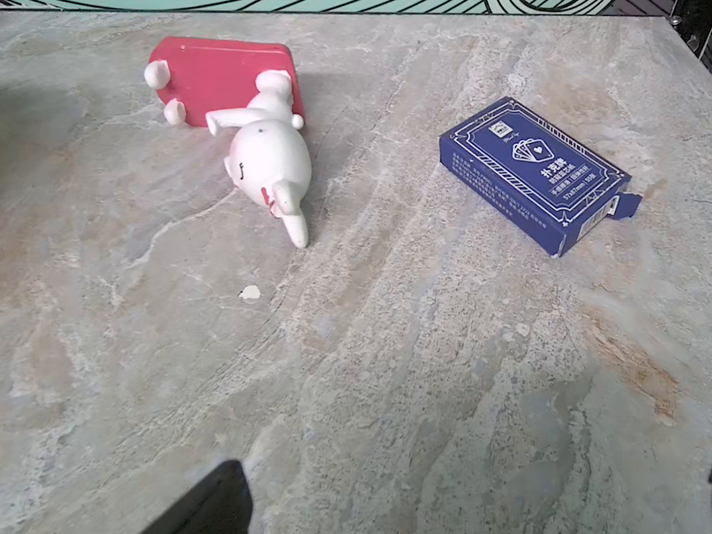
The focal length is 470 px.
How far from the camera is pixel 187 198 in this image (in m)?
0.267

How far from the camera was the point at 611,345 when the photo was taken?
7.69 inches

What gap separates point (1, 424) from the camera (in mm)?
209

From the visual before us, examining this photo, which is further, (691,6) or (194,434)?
(691,6)

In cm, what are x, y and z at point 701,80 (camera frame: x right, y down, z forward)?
(26.5, -13.4, 30.0)

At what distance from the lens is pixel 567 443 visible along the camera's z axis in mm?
176

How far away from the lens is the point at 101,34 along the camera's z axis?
37.0cm

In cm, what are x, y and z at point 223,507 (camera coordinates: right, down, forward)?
(-2.3, 4.2, 10.2)

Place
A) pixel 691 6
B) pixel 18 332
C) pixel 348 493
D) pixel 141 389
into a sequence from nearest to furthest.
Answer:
pixel 348 493 → pixel 141 389 → pixel 18 332 → pixel 691 6

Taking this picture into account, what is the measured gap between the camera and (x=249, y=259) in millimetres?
242

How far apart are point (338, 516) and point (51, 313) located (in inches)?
5.76

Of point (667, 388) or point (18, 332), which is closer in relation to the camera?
point (667, 388)

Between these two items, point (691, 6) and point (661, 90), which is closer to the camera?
point (661, 90)

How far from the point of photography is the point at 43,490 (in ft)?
0.636

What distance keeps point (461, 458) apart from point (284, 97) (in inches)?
7.51

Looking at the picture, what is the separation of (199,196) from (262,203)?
0.145ft

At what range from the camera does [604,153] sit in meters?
0.268

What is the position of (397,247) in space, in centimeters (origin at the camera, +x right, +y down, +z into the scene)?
(2.3, -1.0, 23.7)

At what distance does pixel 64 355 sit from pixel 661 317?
257 mm

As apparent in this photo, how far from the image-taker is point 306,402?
0.653 ft

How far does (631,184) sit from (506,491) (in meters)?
0.183

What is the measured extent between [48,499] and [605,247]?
24.5cm

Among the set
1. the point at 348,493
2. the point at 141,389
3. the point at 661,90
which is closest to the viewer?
the point at 348,493
